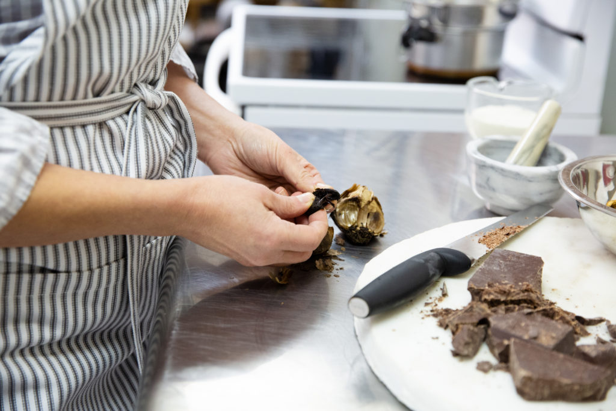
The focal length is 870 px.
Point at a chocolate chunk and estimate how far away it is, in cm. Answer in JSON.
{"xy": [528, 333], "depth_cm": 81.9}
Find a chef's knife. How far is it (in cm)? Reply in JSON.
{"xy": [432, 267], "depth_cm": 90.8}
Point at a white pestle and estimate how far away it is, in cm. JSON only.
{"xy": [535, 135], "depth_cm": 112.3}
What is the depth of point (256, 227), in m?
0.899
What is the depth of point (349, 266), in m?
1.014
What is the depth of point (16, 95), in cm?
85.6
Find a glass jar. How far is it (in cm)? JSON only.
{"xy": [503, 105], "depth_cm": 135.8}
